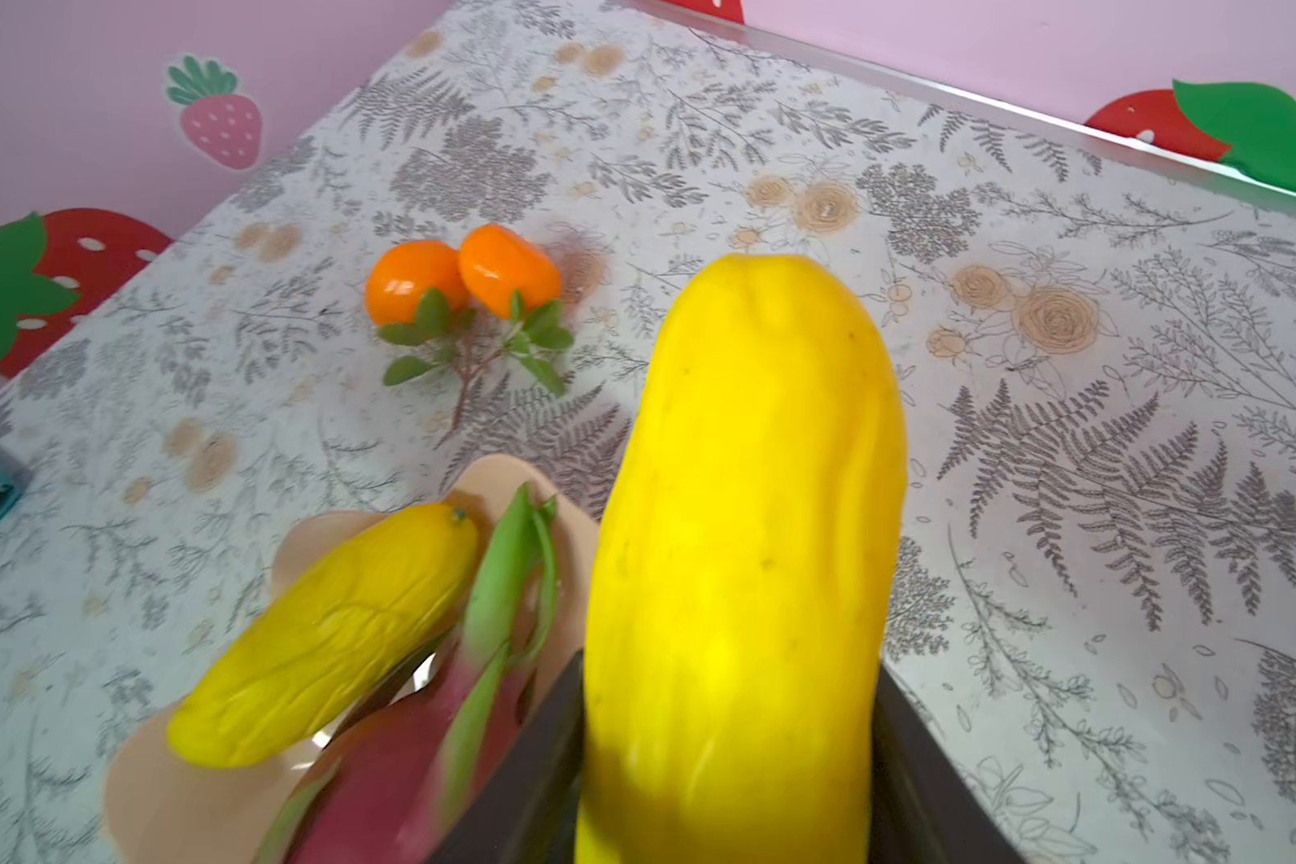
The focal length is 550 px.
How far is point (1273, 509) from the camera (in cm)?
23.4
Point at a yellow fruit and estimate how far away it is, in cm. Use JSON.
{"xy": [751, 523], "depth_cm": 7.3}
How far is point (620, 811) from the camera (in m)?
0.069
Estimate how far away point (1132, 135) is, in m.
0.342
